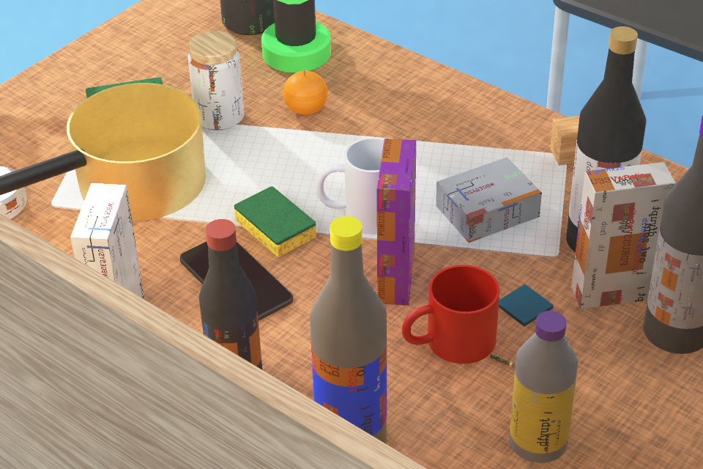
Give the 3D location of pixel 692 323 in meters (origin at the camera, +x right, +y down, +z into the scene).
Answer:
(0.379, 0.099, 1.561)

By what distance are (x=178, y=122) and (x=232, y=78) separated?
0.092m

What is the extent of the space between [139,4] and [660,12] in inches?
39.31

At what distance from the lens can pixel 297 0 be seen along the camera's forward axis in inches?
76.76

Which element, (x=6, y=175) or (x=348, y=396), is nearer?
(x=348, y=396)

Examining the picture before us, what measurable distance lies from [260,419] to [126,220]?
0.674m

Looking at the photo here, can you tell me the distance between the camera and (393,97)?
197.4 centimetres

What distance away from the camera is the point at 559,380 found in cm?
139.6

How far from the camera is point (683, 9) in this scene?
8.561 feet

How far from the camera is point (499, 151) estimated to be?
6.147 feet

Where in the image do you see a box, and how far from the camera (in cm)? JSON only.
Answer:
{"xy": [396, 220], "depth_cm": 157.3}

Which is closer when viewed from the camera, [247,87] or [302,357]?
[302,357]

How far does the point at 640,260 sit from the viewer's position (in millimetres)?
1612

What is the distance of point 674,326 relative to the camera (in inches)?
61.71

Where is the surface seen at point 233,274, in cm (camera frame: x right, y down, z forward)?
(-12.1, 4.1, 144.0)

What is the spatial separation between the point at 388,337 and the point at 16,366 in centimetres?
56.8

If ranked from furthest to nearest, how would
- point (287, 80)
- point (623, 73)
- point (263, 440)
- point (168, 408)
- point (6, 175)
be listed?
point (287, 80), point (6, 175), point (623, 73), point (168, 408), point (263, 440)

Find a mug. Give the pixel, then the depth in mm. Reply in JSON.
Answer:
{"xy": [456, 327], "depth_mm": 1550}

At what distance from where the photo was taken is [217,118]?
1899mm
